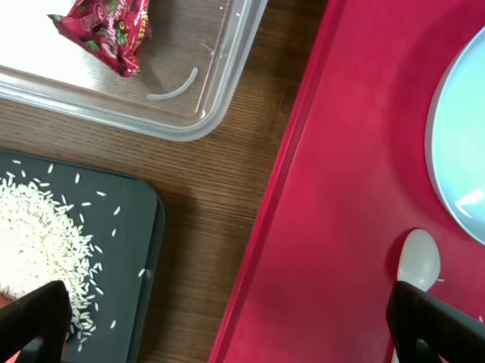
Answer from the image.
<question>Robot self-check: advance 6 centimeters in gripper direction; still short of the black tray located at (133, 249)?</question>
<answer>Yes</answer>
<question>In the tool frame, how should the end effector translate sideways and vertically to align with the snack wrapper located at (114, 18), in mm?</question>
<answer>It's 63 millimeters to the left and 74 millimeters up in the gripper's frame.</answer>
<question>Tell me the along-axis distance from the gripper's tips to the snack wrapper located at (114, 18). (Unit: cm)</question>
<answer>Approximately 12.8 centimeters.</answer>
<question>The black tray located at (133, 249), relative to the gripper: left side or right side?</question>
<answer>Left for the black tray located at (133, 249).</answer>
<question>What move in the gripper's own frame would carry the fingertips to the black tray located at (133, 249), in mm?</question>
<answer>In the gripper's own frame, the offset from the fingertips to the black tray located at (133, 249) is 70 millimeters to the left, 74 millimeters down and 119 millimeters forward.</answer>
